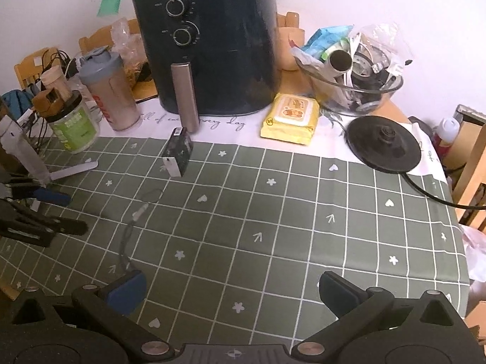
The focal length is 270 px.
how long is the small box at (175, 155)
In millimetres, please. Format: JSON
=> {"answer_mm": 80}
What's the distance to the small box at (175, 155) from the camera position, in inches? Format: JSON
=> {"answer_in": 15.9}
